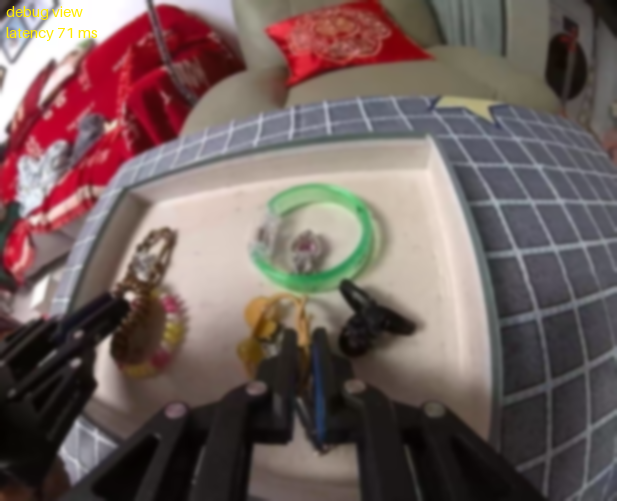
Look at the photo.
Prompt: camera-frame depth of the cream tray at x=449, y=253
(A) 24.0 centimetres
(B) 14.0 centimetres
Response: B

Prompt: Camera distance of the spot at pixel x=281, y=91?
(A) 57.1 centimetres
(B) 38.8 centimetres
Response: A

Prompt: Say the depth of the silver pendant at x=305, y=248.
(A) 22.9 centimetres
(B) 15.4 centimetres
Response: B

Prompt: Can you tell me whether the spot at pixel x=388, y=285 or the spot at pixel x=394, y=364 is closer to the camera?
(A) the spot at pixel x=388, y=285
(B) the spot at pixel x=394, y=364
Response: B

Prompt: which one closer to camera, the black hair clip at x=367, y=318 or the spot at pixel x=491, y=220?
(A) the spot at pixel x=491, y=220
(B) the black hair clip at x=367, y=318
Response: B

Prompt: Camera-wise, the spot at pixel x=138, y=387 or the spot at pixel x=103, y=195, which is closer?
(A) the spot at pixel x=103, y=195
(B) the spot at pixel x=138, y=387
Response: B

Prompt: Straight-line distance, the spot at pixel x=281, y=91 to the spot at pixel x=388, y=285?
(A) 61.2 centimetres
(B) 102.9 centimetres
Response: A

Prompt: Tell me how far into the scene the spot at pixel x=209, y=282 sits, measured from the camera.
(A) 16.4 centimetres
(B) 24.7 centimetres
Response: A

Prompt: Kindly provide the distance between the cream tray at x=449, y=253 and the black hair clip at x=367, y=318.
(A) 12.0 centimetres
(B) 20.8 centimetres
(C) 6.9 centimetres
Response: C

